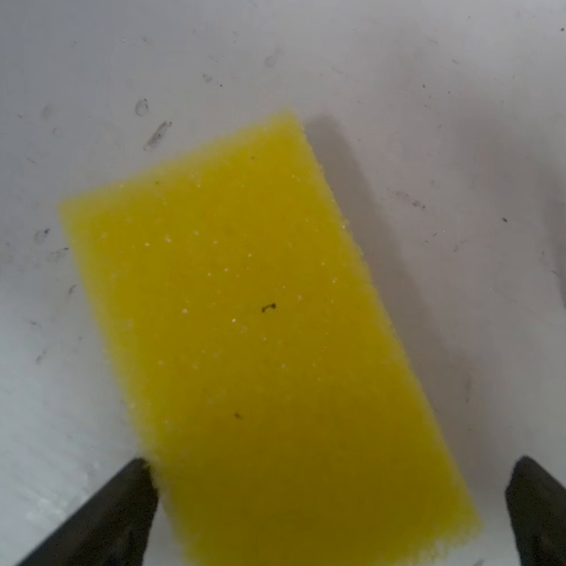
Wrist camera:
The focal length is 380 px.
Prompt: Horizontally in the photo, is the path from the small dark scribble located at column 159, row 132 to the bright yellow foam sponge located at column 310, row 483 to the right or to the left?
Response: Right.

Prompt: Where is the bright yellow foam sponge located at column 310, row 483 vertically in the frame compared to the small dark scribble located at column 159, row 132, up or down?
Response: Down.

